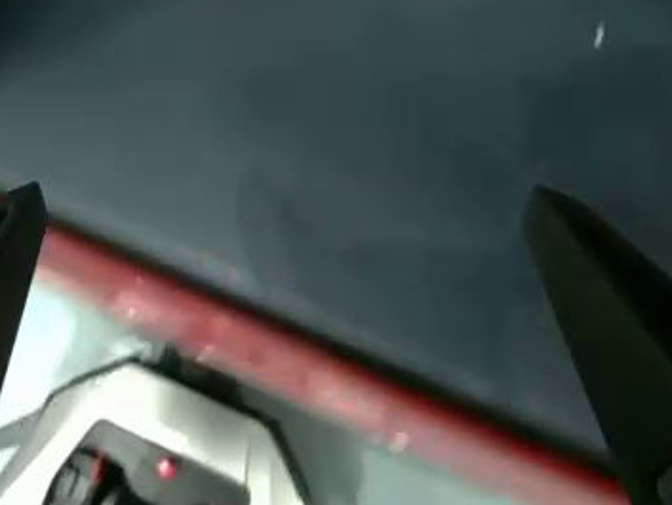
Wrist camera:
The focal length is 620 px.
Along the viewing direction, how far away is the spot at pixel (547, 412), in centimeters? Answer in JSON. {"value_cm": 19.1}
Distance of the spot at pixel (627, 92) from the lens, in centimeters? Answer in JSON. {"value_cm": 20.1}
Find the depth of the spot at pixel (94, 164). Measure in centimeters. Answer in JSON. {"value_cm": 20.2}
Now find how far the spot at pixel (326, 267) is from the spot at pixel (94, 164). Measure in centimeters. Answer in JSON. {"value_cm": 8.6}
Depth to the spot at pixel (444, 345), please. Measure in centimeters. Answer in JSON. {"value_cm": 19.3}
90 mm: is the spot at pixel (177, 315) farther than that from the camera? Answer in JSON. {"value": true}
